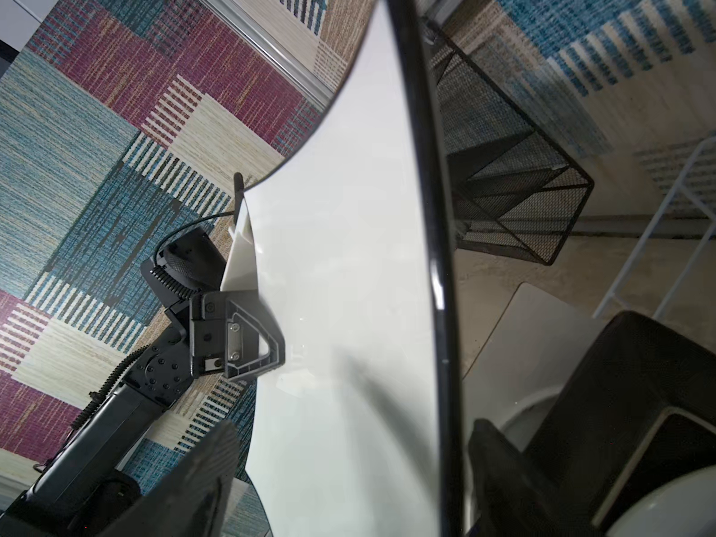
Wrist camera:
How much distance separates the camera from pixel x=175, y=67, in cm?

61.6 cm.

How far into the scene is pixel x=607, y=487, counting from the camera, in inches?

6.1 in.

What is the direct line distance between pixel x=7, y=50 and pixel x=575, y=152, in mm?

1000 mm.

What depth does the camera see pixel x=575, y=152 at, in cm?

42.1 cm.

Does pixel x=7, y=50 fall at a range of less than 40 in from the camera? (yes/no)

Yes.

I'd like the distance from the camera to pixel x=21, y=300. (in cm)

59.3 cm.

